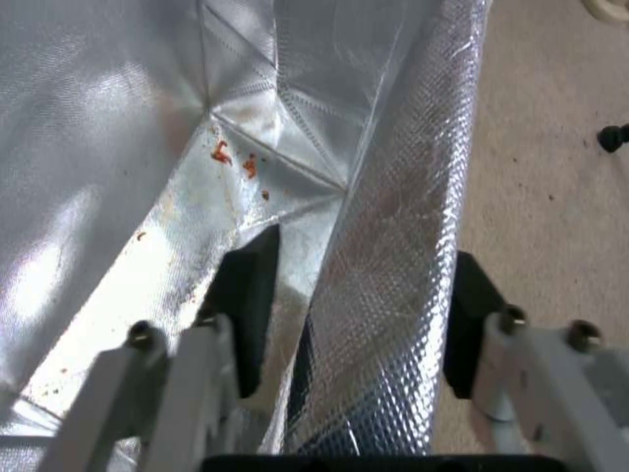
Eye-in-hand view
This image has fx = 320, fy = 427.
The actual distance between point [607, 246] and point [534, 199] is close to 3.4 in.
The actual distance between point [493, 167] and point [505, 270] is close to 4.1 in.
The actual distance between point [99, 296] and point [284, 353] is close to 6.6 in.
The camera sees point [284, 353] at a depth of 11.1 in.
